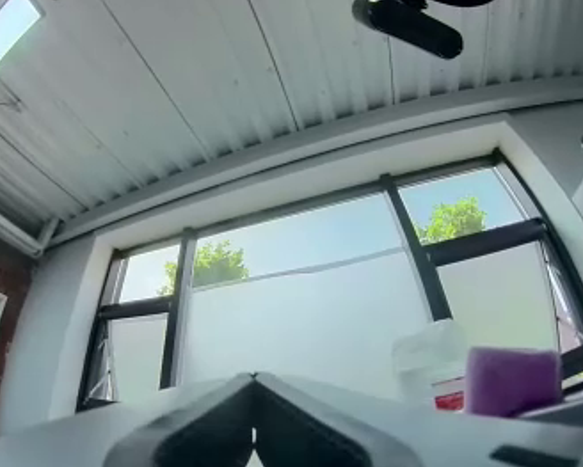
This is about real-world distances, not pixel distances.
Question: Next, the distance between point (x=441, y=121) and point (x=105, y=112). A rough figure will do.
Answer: 2.3 meters

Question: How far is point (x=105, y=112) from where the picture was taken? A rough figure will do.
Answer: 1.5 meters

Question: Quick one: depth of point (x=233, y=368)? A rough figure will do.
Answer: 1.5 meters

